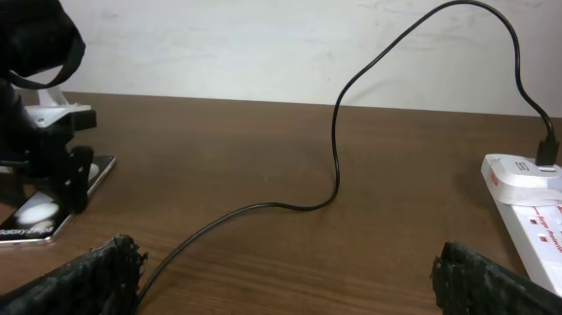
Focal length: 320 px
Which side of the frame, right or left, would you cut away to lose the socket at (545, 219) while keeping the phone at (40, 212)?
Right.
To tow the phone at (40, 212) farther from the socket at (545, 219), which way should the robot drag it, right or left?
Left.
